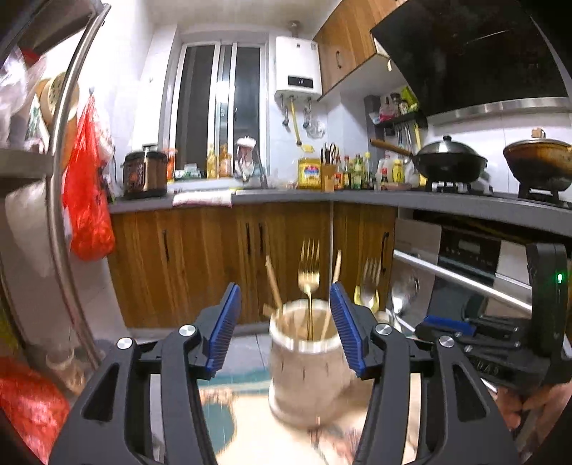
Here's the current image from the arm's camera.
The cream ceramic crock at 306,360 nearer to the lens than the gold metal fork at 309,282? yes
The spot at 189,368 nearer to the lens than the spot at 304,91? yes
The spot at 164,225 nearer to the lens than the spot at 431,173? no
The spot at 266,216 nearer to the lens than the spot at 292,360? no
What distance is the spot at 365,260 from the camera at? 853 mm
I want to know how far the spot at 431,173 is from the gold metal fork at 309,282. 767 mm
